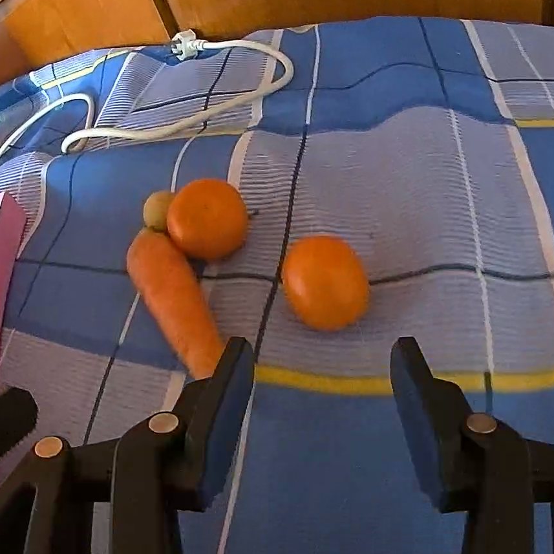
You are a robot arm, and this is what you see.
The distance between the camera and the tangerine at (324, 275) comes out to 15.1 cm.
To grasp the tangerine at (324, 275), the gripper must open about 3.2 cm.
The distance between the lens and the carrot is 17.1 cm.
